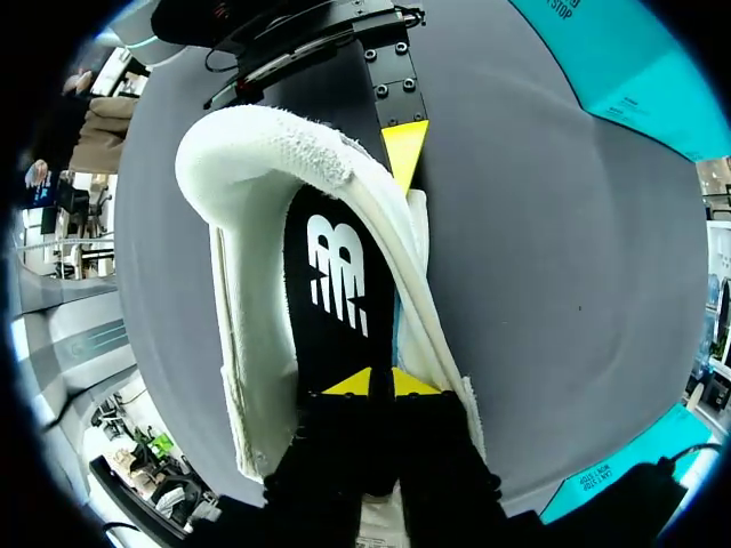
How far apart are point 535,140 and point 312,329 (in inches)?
7.37

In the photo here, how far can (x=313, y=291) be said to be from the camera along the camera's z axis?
0.367 feet

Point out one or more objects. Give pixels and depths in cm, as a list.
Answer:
- insole [338, 274]: 10.9 cm

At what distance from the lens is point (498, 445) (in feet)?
0.51

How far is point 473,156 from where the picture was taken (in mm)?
131

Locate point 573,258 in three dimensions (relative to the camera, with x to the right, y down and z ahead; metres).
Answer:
(0.134, -0.016, 0.130)

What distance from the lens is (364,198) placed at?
0.06 meters

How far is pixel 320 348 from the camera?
0.12m

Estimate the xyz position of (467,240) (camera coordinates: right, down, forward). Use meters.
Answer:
(0.051, -0.025, 0.139)

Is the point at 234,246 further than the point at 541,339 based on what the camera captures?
No

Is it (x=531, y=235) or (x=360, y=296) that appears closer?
(x=360, y=296)

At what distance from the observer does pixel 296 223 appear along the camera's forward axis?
105mm

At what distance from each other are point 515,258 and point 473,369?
0.08 metres

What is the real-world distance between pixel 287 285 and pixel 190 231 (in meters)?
0.15

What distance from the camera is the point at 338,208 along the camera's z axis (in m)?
0.10

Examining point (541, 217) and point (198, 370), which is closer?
point (541, 217)

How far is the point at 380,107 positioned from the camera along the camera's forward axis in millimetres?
82

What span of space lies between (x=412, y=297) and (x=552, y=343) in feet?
0.43
